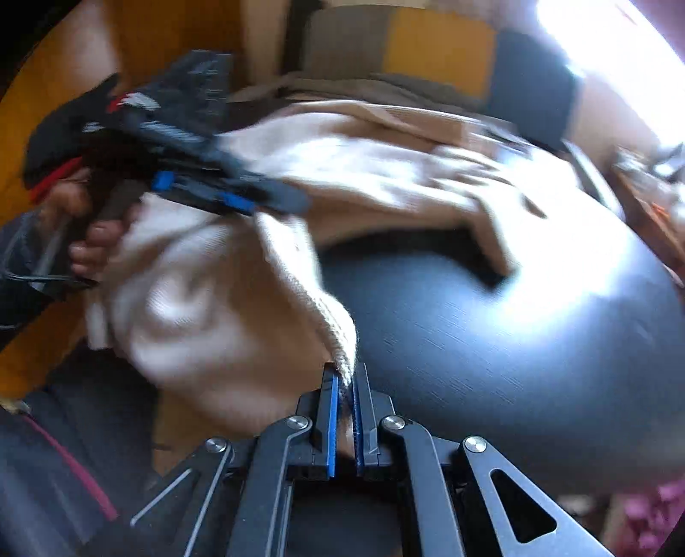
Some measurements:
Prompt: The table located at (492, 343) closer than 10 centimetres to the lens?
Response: No.

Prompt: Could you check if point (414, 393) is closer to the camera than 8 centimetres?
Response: No.

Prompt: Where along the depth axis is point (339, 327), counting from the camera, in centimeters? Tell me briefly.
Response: Around 12.0 centimetres.

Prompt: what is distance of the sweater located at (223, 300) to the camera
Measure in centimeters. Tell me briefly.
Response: 16.7 centimetres.

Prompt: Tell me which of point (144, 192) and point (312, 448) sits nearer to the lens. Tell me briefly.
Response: Going with point (312, 448).

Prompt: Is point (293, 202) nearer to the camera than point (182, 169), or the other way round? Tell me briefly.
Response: Point (182, 169), by the look of it.

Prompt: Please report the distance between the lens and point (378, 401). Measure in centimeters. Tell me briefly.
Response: 9.0 centimetres, roughly.

